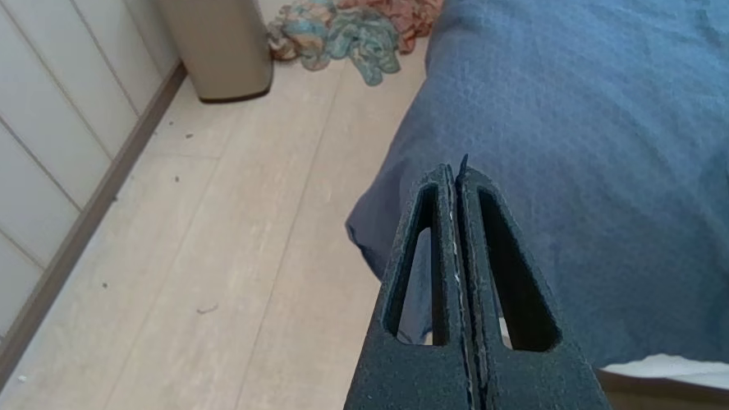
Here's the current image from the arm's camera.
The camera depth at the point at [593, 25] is 0.380 meters.
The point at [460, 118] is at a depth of 0.376 meters.
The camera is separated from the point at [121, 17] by 1.141 meters.
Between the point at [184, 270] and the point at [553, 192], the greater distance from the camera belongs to the point at [184, 270].
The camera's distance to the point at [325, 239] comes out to 1.059 meters.
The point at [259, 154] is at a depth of 1.208 meters.
